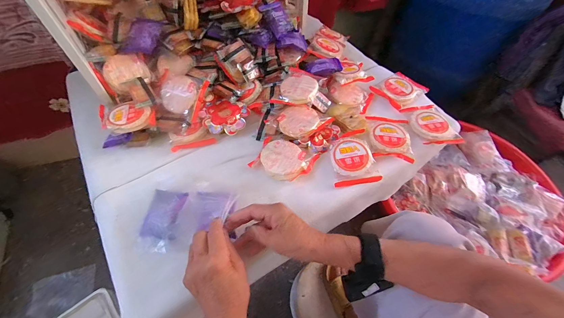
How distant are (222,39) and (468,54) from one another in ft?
3.660

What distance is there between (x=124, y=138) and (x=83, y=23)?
23.1cm

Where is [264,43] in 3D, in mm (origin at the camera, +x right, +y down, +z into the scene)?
(-39, -251, 553)

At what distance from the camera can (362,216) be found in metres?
0.949

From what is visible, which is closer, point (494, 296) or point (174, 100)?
point (494, 296)

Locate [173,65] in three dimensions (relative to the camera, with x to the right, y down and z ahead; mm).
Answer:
(-226, -195, 526)

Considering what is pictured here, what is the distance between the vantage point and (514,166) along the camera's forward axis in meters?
0.864

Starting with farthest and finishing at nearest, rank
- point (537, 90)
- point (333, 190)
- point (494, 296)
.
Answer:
point (537, 90), point (333, 190), point (494, 296)

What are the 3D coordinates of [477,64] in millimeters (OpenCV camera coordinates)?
(839, -407, 1086)

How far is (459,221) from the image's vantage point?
0.752m

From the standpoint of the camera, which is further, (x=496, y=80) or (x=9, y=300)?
(x=496, y=80)

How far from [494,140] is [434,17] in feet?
1.956

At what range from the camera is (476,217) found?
75.1cm

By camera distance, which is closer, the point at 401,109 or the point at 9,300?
the point at 401,109

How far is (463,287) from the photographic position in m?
0.303

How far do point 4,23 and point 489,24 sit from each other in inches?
59.45

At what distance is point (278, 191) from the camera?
0.450 meters

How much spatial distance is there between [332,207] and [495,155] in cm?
77.7

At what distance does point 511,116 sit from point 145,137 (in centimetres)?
135.8

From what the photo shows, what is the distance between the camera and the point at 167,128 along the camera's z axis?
0.500 meters

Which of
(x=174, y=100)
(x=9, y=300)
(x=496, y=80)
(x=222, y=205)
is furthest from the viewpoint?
(x=496, y=80)

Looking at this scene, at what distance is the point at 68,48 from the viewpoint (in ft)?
1.341

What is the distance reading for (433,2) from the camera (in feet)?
3.528
